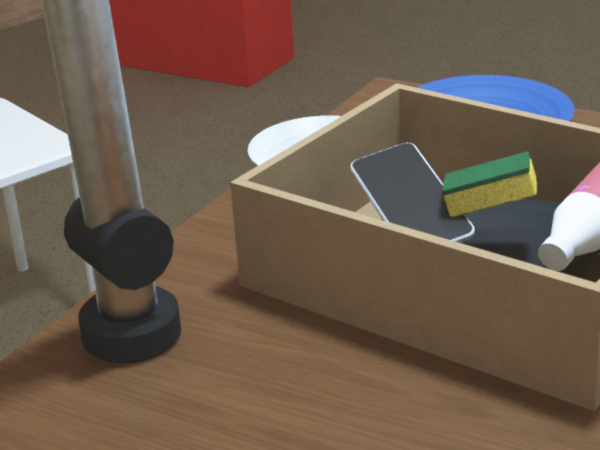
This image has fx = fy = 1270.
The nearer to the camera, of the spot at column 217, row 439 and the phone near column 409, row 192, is the spot at column 217, row 439.
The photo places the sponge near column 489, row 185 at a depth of 123 centimetres.
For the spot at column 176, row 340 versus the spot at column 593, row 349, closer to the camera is the spot at column 593, row 349.
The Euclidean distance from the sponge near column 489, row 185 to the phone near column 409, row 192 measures 9 centimetres.
